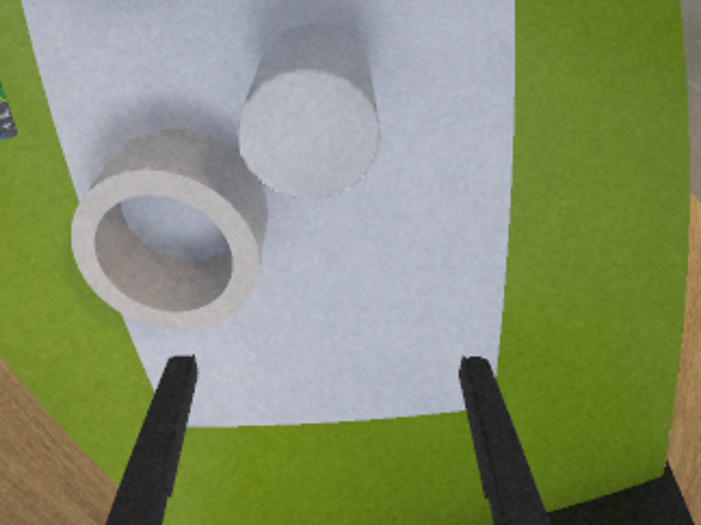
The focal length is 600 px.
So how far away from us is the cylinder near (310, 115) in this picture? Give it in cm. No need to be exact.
23 cm.

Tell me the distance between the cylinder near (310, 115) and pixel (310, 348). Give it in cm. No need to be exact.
22 cm.

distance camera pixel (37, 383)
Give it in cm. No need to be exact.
44 cm.

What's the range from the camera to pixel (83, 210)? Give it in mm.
284 mm.

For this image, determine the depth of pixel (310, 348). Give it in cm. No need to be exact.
41 cm.

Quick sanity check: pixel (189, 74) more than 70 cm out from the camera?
No.

